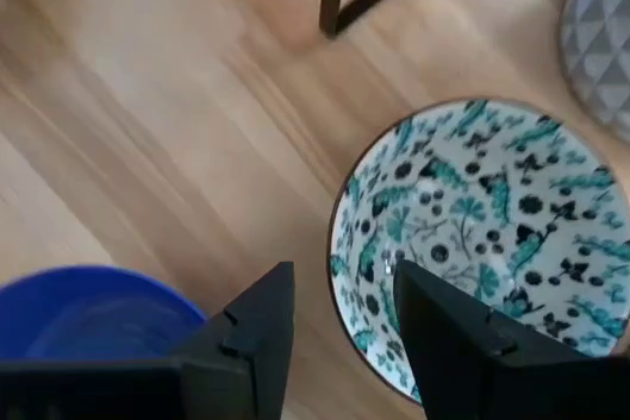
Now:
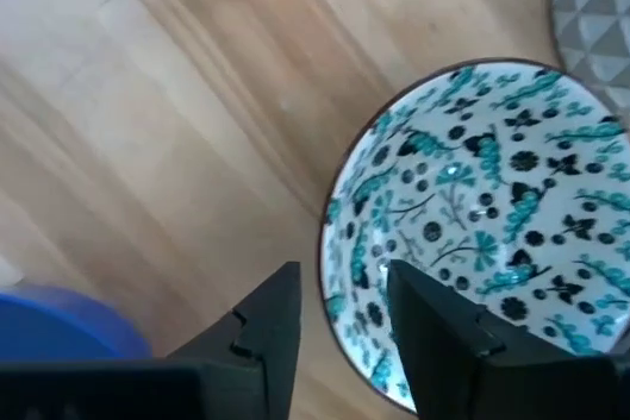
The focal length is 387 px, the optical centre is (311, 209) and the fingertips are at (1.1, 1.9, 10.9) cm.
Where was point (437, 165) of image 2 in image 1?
[453, 195]
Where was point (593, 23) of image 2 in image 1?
[598, 59]
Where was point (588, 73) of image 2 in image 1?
[599, 102]
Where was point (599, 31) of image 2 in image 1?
[603, 65]
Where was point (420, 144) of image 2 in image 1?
[440, 171]
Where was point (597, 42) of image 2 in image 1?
[603, 75]
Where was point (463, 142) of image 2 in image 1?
[478, 179]
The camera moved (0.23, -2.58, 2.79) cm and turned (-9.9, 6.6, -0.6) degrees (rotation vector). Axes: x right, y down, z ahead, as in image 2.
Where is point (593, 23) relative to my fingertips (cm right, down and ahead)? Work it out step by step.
In image 1: (598, 59)
Lens distortion: small
With the camera's turn undone = (598, 59) rotated by (9.9, -6.6, 0.6) degrees = (556, -6)
Parallax in x = 556 - 593 = -37 px
Pixels from centre = 556 - 311 = 245 px
Depth = (focal length × move right - pixels from centre × move ahead) / parallax = (387 × 0.23 - 245 × 2.79) / (-37) = (89.01 - 683.55) / (-37) = -594.54 / (-37) = 16.1 cm
Right of the camera ≈ 11.9 cm
Down from the camera ≈ -7.9 cm
Offset = (right, down, depth) - fingertips = (11.9, -7.9, 16.1) - (1.1, 1.9, 10.9) = (10.8, -9.8, 5.2) cm
Between the fingers? no
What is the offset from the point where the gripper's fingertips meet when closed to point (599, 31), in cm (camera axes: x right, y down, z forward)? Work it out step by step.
In image 1: (603, 65)
Lens distortion: small
With the camera's turn undone = (603, 65) rotated by (9.9, -6.6, 0.6) degrees = (560, 1)
Parallax in x = 560 - 599 = -39 px
Pixels from centre = 560 - 311 = 249 px
Depth = (focal length × move right - pixels from centre × move ahead) / parallax = (387 × 0.23 - 249 × 2.79) / (-39) = (89.01 - 694.71) / (-39) = -605.7 / (-39) = 15.5 cm
Right of the camera ≈ 11.7 cm
Down from the camera ≈ -7.2 cm
Offset = (right, down, depth) - fingertips = (11.7, -7.2, 15.5) - (1.1, 1.9, 10.9) = (10.6, -9.1, 4.6) cm
Between the fingers? no
